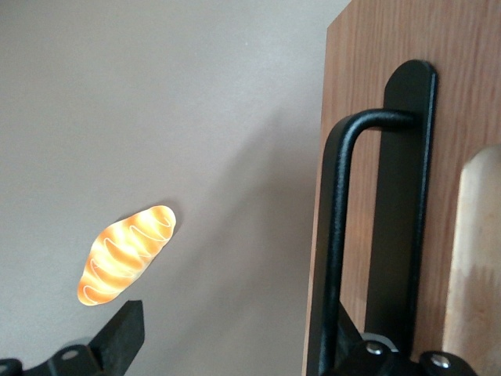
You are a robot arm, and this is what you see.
Prompt: would 8.1 cm of forward travel leave the gripper short of the bread roll
[A] No [B] Yes
Response: B

Prompt: Find the gripper displacement, left-right and up-down in the camera view, that aligns it with the handle.
[A] right 7.3 cm, then up 8.7 cm [B] left 7.3 cm, then down 8.7 cm [C] left 7.3 cm, then up 8.7 cm [D] right 7.3 cm, then down 8.7 cm
Response: A

Prompt: lateral delta fingertips to the bread roll
[A] right 12.4 cm [B] left 12.4 cm
Response: B

